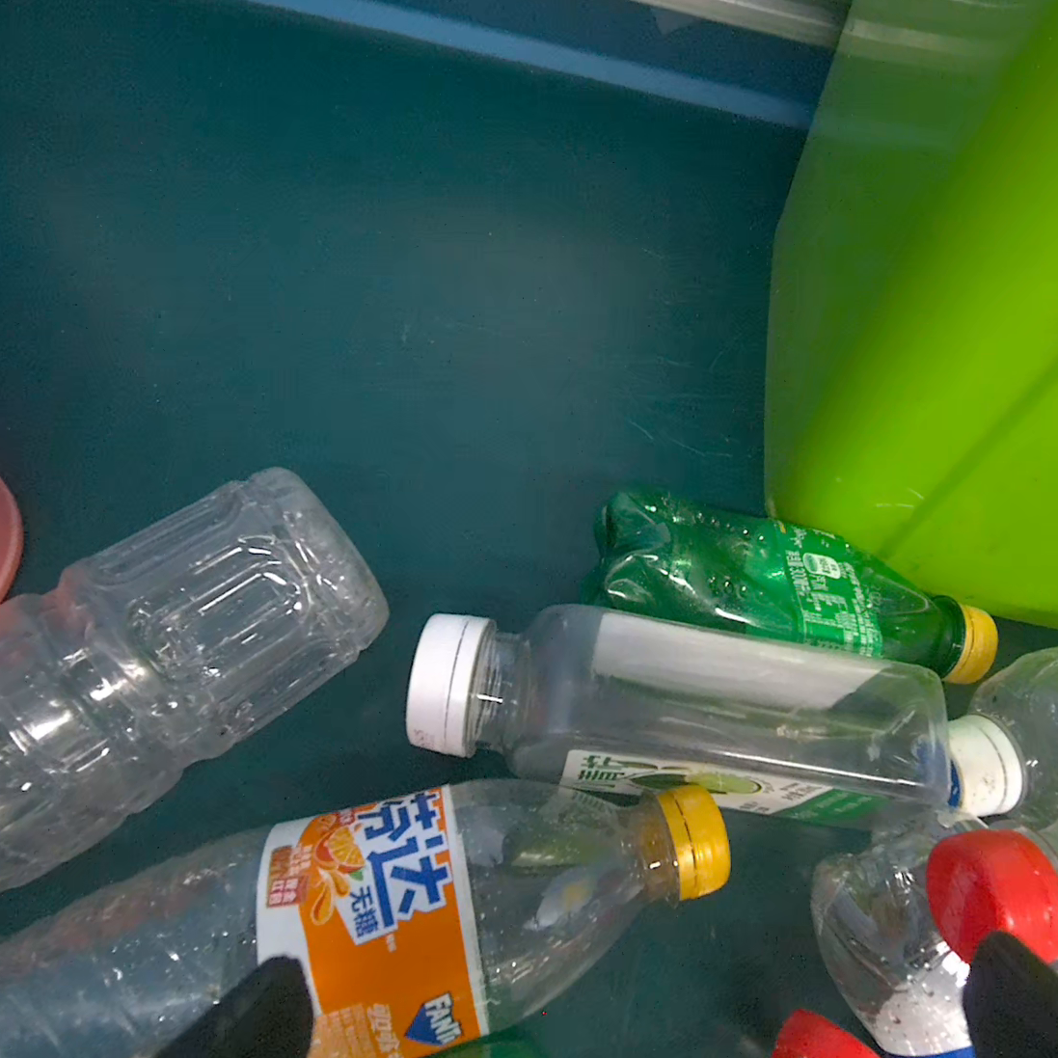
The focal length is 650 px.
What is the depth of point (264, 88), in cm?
34.0
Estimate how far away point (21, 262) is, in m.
0.272
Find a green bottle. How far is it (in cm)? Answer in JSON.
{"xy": [693, 563], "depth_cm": 21.1}
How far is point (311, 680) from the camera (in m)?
0.197
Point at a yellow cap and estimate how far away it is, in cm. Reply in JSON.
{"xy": [693, 821], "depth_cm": 18.7}
